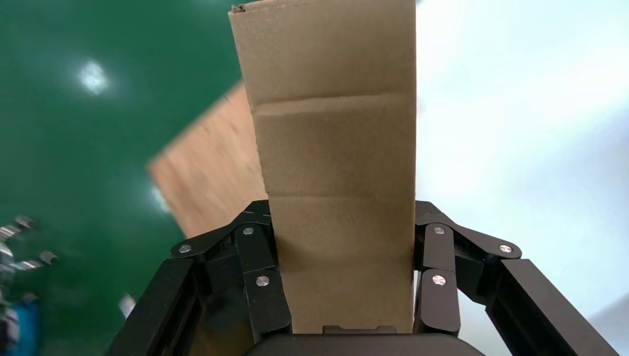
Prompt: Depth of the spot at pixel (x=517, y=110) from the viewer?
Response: 0.483m, roughly.

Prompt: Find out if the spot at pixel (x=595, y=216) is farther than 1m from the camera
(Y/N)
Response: N

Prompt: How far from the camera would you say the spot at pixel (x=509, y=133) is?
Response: Its depth is about 0.487m.

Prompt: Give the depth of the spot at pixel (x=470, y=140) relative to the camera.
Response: That's 0.496m.

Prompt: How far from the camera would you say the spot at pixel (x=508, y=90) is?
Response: Estimated at 0.483m.

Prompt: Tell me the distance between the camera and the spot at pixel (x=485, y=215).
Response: 0.498m.

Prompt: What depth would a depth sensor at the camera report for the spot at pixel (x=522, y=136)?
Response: 0.484m from the camera.

